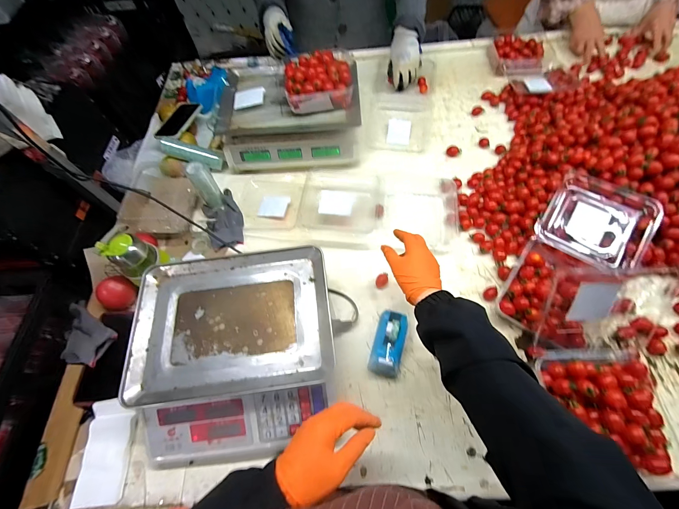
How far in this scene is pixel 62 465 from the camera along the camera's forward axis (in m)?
0.499

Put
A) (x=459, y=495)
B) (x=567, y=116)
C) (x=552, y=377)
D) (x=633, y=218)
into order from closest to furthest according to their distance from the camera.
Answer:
(x=459, y=495)
(x=552, y=377)
(x=633, y=218)
(x=567, y=116)

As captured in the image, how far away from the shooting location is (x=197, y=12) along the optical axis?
2.027m

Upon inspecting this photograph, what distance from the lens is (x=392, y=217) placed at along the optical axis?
2.246ft

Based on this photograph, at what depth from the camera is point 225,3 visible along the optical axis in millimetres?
2078

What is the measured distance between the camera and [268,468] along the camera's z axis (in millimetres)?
327

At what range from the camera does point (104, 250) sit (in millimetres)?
529

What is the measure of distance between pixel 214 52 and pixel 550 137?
2.400 m

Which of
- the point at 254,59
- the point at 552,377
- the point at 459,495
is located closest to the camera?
the point at 459,495

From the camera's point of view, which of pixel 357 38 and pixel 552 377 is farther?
pixel 357 38

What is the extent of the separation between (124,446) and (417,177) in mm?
817

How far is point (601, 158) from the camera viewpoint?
626mm

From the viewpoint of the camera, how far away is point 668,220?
22.99 inches

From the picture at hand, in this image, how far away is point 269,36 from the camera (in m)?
0.796

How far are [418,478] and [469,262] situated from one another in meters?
0.413

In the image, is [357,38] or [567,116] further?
[357,38]

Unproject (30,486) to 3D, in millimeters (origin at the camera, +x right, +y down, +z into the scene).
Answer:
(-503, 378, 480)

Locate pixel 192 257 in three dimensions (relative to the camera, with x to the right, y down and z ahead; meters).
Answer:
(-0.338, 0.007, 0.679)

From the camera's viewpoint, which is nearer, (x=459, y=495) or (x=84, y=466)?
(x=459, y=495)

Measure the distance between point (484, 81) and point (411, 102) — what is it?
0.270 metres

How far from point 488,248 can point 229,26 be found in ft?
8.235

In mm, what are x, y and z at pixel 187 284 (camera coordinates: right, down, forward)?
(-278, 55, 539)

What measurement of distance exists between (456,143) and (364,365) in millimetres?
634
